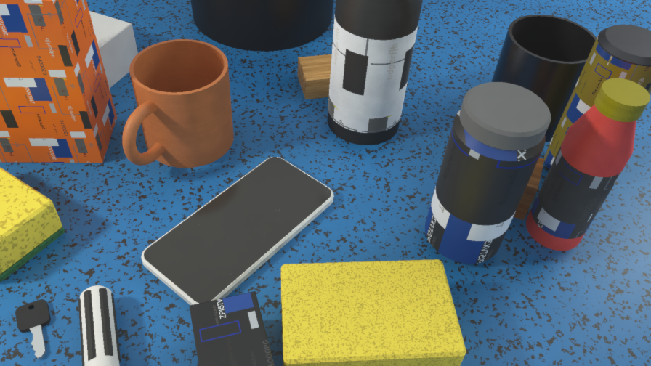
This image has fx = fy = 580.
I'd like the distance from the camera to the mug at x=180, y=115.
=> Roughly 45.9 cm.
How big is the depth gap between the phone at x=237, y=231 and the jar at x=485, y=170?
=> 7.5 cm.
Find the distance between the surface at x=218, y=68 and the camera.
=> Depth: 50.2 cm.
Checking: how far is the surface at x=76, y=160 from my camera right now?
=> About 49.5 cm from the camera.
